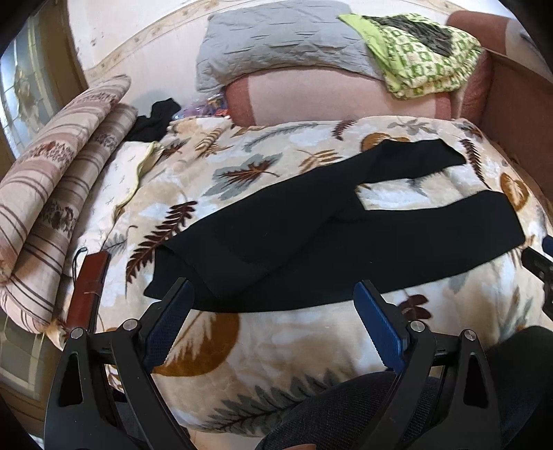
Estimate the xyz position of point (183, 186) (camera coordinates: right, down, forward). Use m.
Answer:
(-0.185, -0.081, 0.401)

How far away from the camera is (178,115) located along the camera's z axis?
2.130 ft

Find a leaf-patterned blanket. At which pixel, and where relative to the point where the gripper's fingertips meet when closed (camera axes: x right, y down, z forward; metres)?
(277, 339), offset (0.003, 0.076, 0.058)

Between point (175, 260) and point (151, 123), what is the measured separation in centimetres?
61.1

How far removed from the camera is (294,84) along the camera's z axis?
54.2 centimetres

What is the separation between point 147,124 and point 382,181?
0.74m

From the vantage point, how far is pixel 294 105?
57.7 cm

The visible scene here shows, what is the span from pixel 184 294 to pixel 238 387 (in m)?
0.14

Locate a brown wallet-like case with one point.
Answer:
(88,287)

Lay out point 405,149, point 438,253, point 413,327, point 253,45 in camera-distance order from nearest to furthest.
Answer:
1. point 413,327
2. point 438,253
3. point 405,149
4. point 253,45

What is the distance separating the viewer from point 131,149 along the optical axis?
48.0 centimetres

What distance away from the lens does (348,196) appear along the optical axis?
0.29 meters

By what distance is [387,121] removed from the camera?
502 millimetres

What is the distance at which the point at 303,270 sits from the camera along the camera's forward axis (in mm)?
226

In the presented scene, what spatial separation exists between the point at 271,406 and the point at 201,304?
0.441 ft

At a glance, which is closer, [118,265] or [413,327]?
[413,327]

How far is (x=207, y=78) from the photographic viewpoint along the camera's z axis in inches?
21.37

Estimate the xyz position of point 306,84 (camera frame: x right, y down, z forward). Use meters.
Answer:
(0.096, -0.429, 0.535)

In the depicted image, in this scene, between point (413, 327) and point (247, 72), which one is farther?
point (247, 72)
